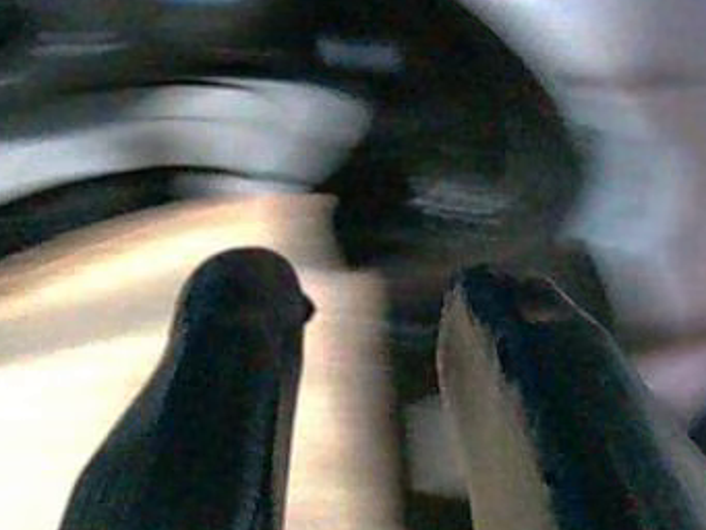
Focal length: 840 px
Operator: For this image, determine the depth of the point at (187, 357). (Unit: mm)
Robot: Somewhere near 75mm.
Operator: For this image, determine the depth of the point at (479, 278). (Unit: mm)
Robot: Somewhere near 95mm.
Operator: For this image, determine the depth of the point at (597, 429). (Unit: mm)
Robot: Somewhere near 68mm.
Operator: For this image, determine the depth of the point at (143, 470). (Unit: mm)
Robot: Somewhere near 63mm.
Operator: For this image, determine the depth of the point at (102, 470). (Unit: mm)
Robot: Somewhere near 65mm.
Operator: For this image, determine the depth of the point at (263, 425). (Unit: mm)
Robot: Somewhere near 69mm.
